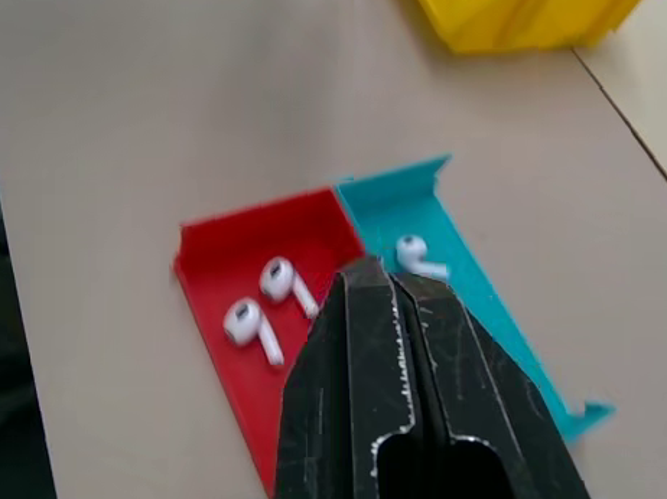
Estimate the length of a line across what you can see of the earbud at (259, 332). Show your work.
Real size: about 1.6 cm
Endpoints: (239, 345), (271, 326)
Apparent size = sqrt((271 - 239)^2 + (345 - 326)^2) = 37 px
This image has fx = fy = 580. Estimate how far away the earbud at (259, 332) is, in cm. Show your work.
Distance = focal length * real size / apparent size = 580 * 1.6 / 37 = 25.1 cm
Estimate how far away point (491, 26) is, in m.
0.367
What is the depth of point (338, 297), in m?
0.077
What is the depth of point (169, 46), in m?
0.324
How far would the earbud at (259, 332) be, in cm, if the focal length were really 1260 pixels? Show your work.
Distance = focal length * real size / apparent size = 1260 * 1.6 / 37 = 54.5 cm
